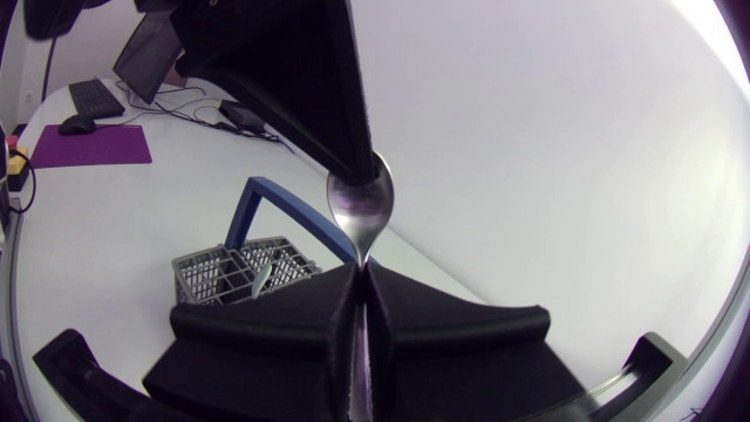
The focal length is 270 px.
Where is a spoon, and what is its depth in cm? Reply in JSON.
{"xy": [361, 211], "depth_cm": 11.1}
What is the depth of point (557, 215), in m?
0.55
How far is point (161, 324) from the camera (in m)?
0.22
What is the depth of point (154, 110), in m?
0.71
